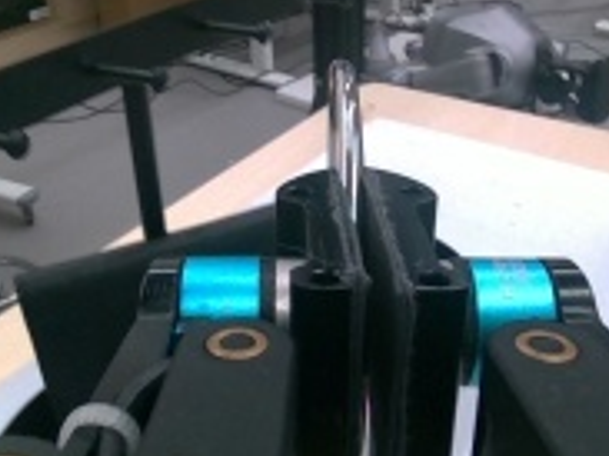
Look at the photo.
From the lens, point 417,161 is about 59.7 cm away.
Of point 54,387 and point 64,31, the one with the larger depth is point 64,31.
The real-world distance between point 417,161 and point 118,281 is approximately 32.7 cm.
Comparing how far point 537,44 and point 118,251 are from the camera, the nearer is point 118,251.
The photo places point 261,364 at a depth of 7.1 cm.
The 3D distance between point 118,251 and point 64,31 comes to 262.5 cm.
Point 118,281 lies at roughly 33.6 cm from the camera.
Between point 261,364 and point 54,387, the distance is 28.6 cm.
